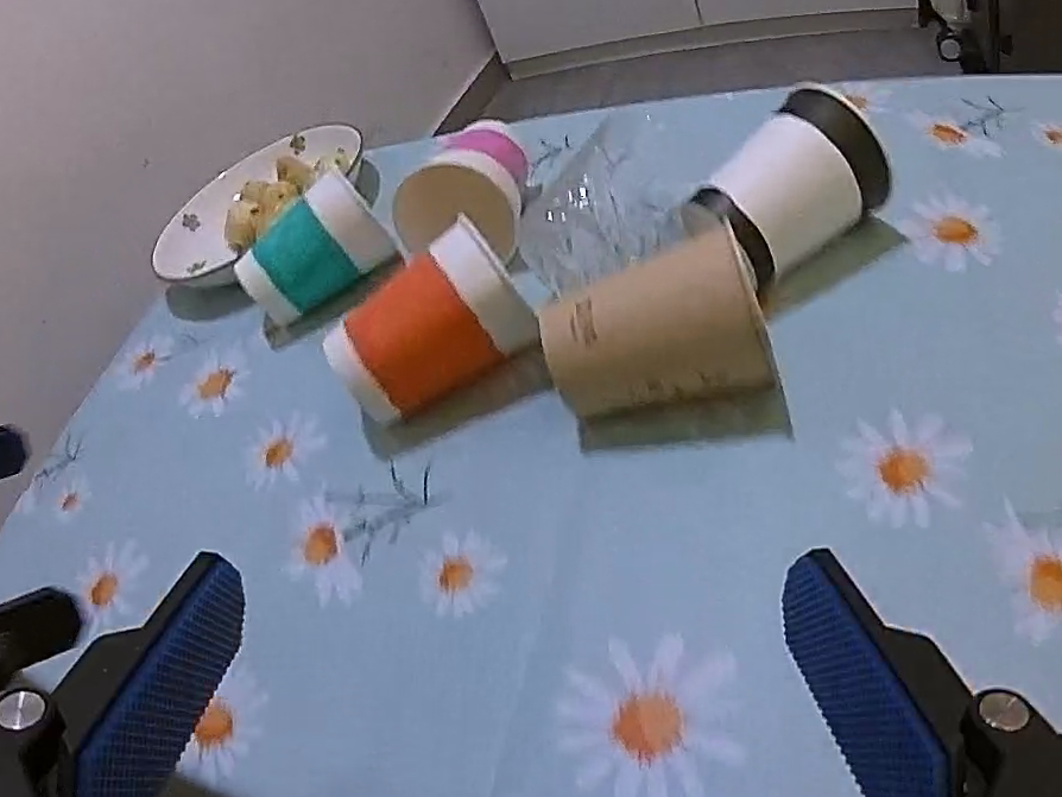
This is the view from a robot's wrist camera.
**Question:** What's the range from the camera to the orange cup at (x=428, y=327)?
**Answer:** Approx. 327 mm.

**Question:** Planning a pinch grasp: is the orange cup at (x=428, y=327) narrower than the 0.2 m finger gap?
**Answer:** Yes.

